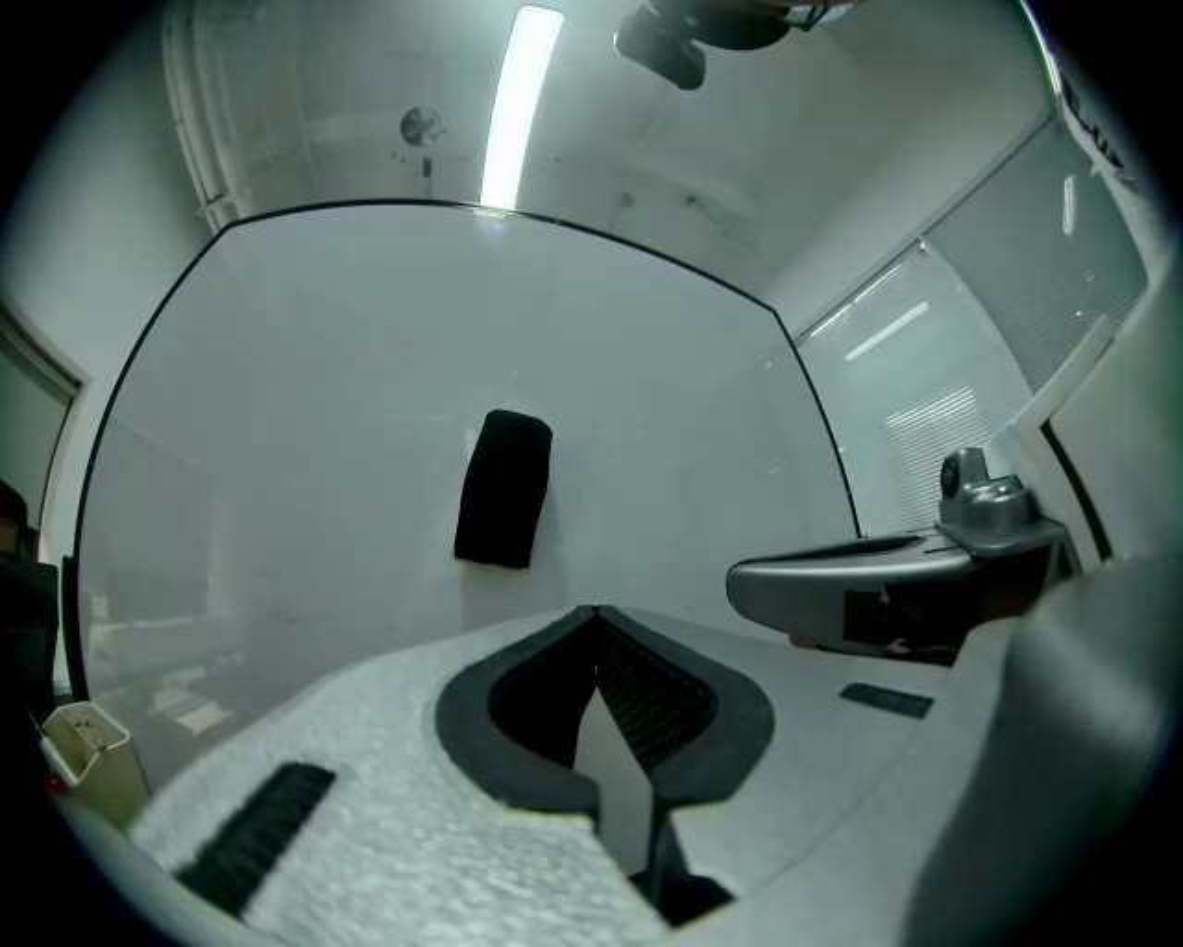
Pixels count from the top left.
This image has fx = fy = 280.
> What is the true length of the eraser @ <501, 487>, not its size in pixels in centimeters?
11.3 cm
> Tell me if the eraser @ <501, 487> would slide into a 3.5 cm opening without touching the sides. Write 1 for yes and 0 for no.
0
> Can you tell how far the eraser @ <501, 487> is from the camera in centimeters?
19.3 cm
